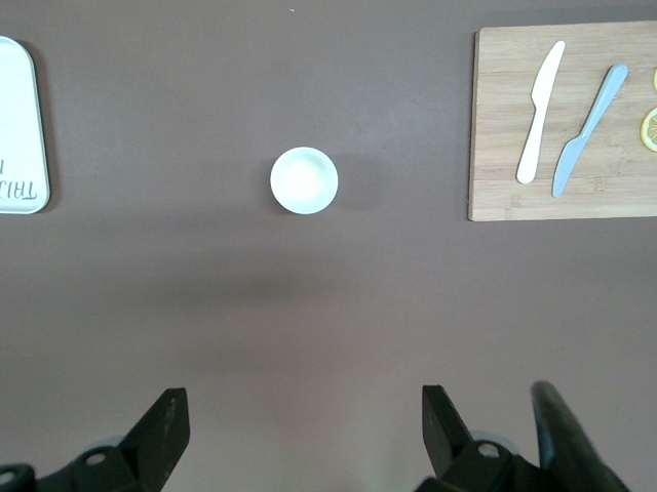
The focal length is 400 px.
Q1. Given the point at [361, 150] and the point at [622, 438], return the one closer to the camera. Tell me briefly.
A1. Closer: the point at [361, 150]

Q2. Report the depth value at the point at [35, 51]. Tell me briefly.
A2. It's roughly 0.499 meters from the lens.

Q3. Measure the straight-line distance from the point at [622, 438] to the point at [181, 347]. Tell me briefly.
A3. About 0.688 meters apart.

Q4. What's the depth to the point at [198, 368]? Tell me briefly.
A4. About 0.588 meters.

